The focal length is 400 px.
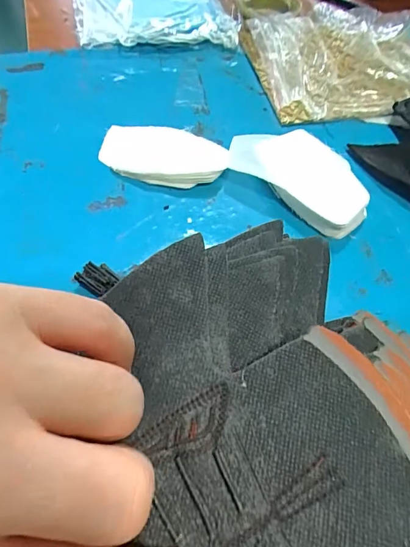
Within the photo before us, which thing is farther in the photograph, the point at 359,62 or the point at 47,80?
the point at 359,62

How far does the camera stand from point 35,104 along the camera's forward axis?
1.197 ft

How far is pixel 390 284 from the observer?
0.282 m

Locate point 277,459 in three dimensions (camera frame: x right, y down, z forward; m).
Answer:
(0.024, 0.062, 0.133)

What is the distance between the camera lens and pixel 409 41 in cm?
45.1

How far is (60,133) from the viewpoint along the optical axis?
1.119ft

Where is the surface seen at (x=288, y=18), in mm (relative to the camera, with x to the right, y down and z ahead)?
(90, -275, 430)

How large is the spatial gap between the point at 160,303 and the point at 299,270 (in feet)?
0.236

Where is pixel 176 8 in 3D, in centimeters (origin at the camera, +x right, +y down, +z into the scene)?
(-3.0, -27.9, 42.1)

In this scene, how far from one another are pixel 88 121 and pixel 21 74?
3.95 inches

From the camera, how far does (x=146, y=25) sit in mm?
408

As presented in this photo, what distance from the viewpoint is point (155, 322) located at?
0.503ft

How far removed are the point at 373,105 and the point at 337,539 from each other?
0.379 m

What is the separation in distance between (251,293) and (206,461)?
67 millimetres

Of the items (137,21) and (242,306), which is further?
(137,21)

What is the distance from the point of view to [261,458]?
0.436ft

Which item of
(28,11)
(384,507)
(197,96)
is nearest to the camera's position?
(384,507)

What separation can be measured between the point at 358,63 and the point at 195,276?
384 millimetres

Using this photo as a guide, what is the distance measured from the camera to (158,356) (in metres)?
0.148

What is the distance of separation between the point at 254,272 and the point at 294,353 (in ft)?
0.131

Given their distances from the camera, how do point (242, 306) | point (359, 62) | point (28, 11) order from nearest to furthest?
point (242, 306)
point (359, 62)
point (28, 11)

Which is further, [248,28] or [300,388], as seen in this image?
[248,28]

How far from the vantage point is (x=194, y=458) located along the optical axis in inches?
5.20
